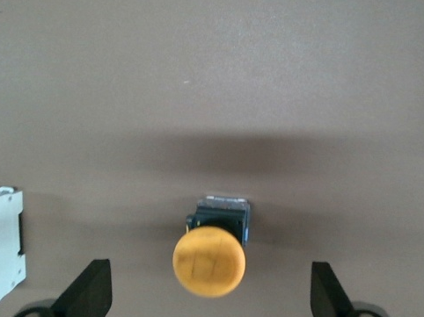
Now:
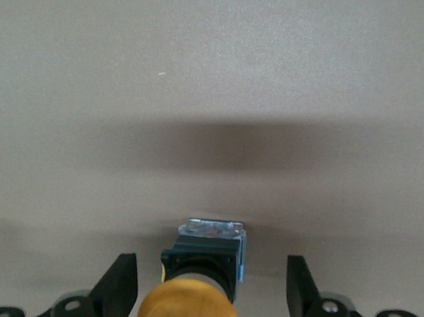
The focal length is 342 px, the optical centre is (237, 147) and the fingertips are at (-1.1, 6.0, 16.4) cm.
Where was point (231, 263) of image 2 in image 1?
[239, 225]
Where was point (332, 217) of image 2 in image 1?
[317, 197]
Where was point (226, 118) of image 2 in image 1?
[235, 118]
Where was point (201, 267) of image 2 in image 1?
[217, 223]
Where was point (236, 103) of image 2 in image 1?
[243, 105]
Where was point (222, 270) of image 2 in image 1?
[232, 228]
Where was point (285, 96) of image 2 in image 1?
[281, 100]
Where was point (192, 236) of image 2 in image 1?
[208, 207]
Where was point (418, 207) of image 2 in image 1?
[386, 190]
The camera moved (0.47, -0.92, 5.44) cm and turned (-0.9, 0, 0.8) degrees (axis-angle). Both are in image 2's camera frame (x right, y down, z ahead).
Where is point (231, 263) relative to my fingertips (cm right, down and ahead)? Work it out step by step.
In image 1: (239, 225)
Lens distortion: small
With the camera's turn undone = (239, 225) rotated by (0.9, 0, -0.8) degrees = (240, 219)
Shift in y = 219 - 263 = -44 px
Pixels from centre = 219 - 147 = 72 px
Depth = (focal length * move down - pixels from centre * move ahead) / shift = (342 * (-0.92) - 72 * 5.44) / (-44) = (-314.64 - 391.68) / (-44) = -706.32 / (-44) = 16.1 cm
Right of the camera = (x - centre x) * depth / focal length = (231 - 237) * 16.1 / 342 = -0.3 cm
Down from the camera = (y - centre y) * depth / focal length = (263 - 147) * 16.1 / 342 = 5.5 cm
Offset = (right, down, depth) - fingertips = (-0.3, 5.5, 16.1) - (-1.1, 6.0, 16.4) = (0.8, -0.5, -0.3) cm
Would closing now pinch that exact spot? yes
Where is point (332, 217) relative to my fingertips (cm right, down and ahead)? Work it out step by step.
In image 1: (317, 197)
Lens distortion: small
With the camera's turn undone = (317, 197) rotated by (0.9, 0, -0.8) degrees = (317, 190)
Shift in y = 190 - 217 = -27 px
Pixels from centre = 190 - 147 = 43 px
Depth = (focal length * move down - pixels from centre * move ahead) / shift = (342 * (-0.92) - 43 * 5.44) / (-27) = (-314.64 - 233.92) / (-27) = -548.56 / (-27) = 20.3 cm
Right of the camera = (x - centre x) * depth / focal length = (332 - 237) * 20.3 / 342 = 5.6 cm
Down from the camera = (y - centre y) * depth / focal length = (217 - 147) * 20.3 / 342 = 4.2 cm
Offset = (right, down, depth) - fingertips = (5.6, 4.2, 20.3) - (-1.1, 6.0, 16.4) = (6.7, -1.8, 3.9) cm
Would closing now pinch that exact spot? no
